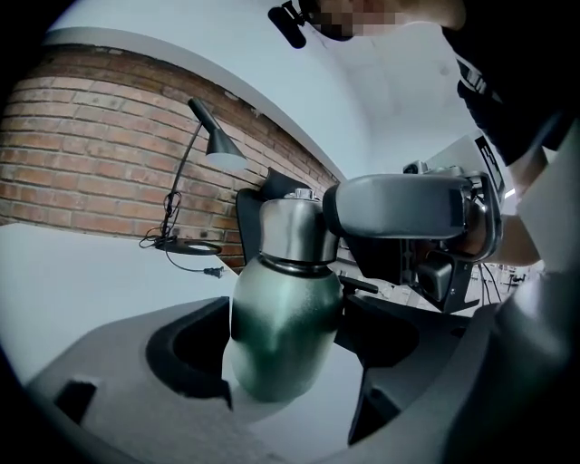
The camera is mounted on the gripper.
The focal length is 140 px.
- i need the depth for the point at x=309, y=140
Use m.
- About 0.753 m.
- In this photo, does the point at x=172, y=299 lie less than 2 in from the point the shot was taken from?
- No.
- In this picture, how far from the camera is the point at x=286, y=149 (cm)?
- About 78.1 cm.
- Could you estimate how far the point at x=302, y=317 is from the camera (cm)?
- About 7.4 cm.
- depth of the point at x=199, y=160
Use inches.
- About 17.8 in.
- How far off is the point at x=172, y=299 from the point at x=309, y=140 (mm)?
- About 939 mm.
